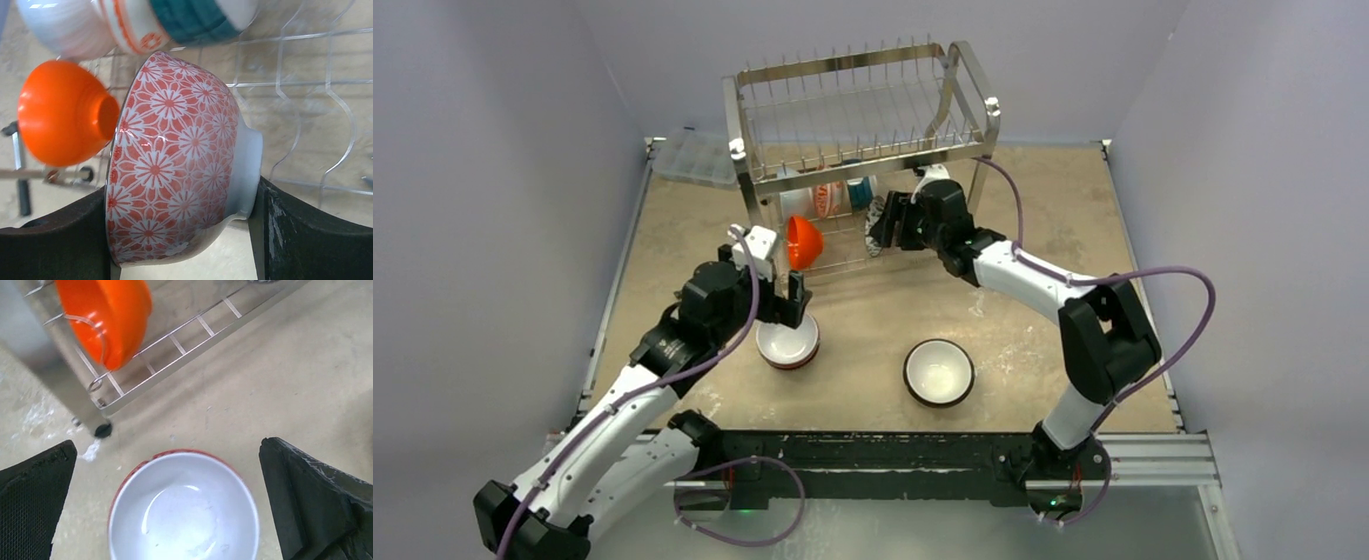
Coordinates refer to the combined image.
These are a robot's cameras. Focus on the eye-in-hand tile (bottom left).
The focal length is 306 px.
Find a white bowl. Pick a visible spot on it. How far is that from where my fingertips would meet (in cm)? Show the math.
Where the fingertips would meet: pixel (173, 444), depth ≈ 14.8 cm
White bowl: pixel (185, 513), depth ≈ 26.6 cm
Ahead = object depth − fingertip depth = 26.6 − 14.8 = 11.8 cm
Right of the fingertips ≈ 0.5 cm
Down from the fingertips ≈ 8.1 cm
Total distance = √(ahead² + right² + down²) = √(11.8² + 0.5² + 8.1²) = 14.3 cm
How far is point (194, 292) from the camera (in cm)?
39.3
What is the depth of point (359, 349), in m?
0.39
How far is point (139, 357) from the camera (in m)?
0.36
